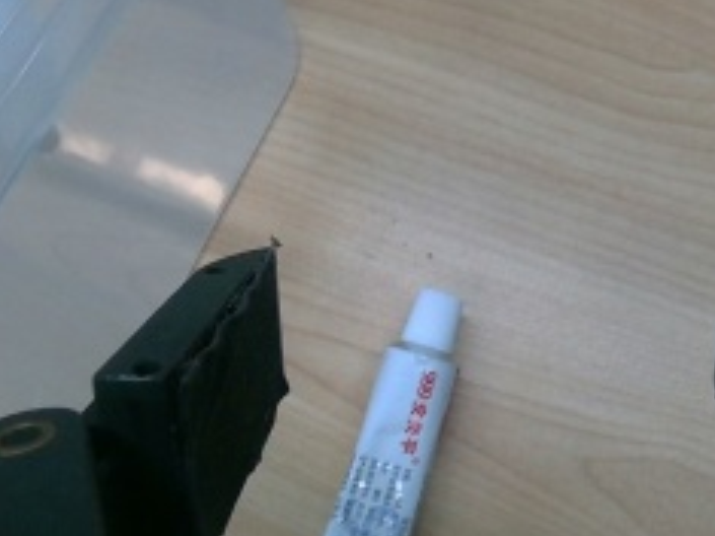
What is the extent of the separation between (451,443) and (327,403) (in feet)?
0.12

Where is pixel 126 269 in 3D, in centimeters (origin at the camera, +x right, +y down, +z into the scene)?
(-7.0, 0.0, 21.3)

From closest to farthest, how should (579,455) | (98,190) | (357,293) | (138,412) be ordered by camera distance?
(138,412), (579,455), (357,293), (98,190)

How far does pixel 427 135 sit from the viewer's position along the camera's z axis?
210 mm

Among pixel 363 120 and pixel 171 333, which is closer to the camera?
pixel 171 333

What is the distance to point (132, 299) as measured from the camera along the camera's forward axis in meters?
0.21

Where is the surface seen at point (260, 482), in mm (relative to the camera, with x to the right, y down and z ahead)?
(-26, 60, 191)

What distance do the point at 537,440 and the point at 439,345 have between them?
3.8 centimetres

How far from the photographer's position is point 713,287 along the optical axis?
0.18 metres

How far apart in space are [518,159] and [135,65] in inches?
5.20

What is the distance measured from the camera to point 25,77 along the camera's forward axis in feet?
0.39

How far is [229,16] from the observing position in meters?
0.23

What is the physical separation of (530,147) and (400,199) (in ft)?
0.15

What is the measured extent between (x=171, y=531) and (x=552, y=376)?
0.14 m

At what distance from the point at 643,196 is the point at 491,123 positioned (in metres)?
0.05

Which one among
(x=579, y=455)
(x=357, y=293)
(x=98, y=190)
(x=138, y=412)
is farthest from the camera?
(x=98, y=190)

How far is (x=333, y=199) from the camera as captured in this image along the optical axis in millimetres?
210

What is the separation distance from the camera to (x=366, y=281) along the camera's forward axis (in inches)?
7.92

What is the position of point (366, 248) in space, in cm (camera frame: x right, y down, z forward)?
(0.3, -0.6, 20.4)

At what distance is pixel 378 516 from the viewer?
171mm

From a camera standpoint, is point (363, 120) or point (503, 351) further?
point (363, 120)

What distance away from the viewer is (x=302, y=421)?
0.19 m

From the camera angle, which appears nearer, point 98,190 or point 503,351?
point 503,351
